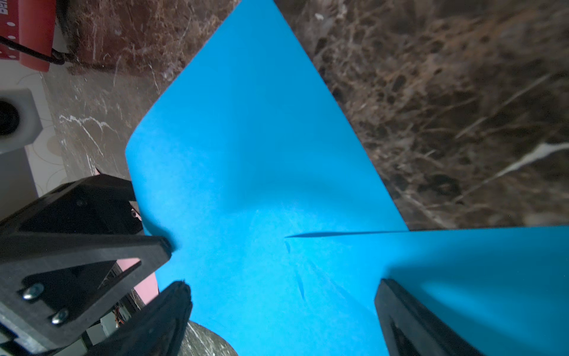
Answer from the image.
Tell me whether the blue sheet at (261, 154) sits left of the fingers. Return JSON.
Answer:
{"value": true}
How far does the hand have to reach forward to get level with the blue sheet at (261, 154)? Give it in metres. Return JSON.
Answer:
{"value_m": 0.041}
